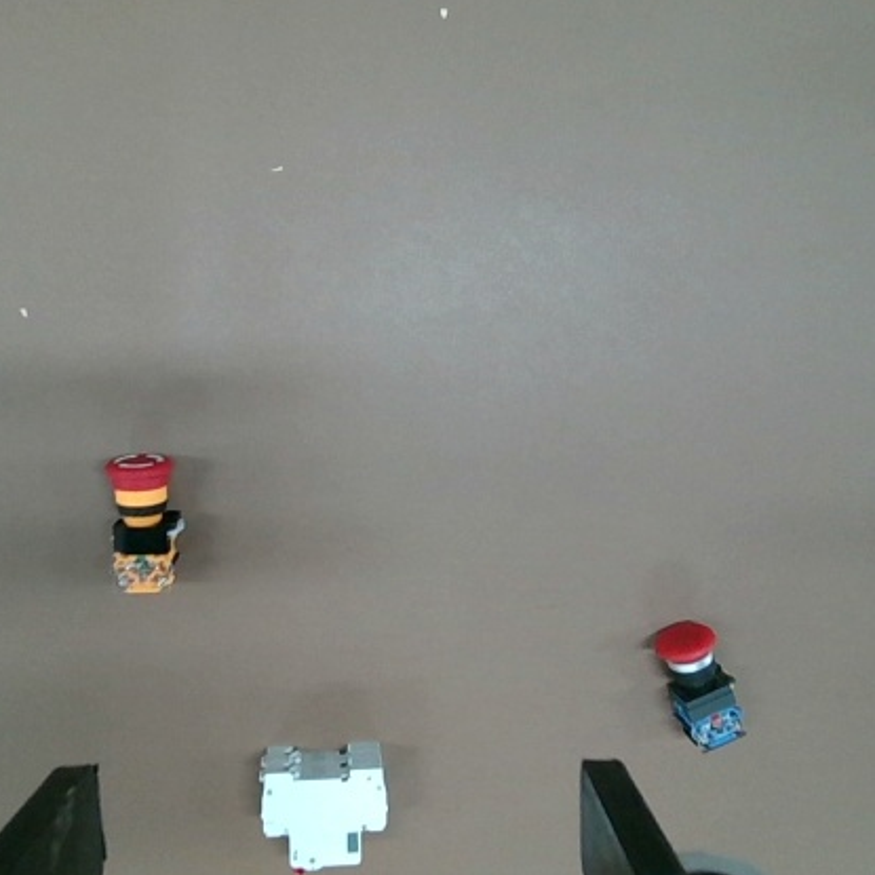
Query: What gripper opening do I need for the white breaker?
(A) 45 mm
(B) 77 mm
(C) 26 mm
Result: (B) 77 mm
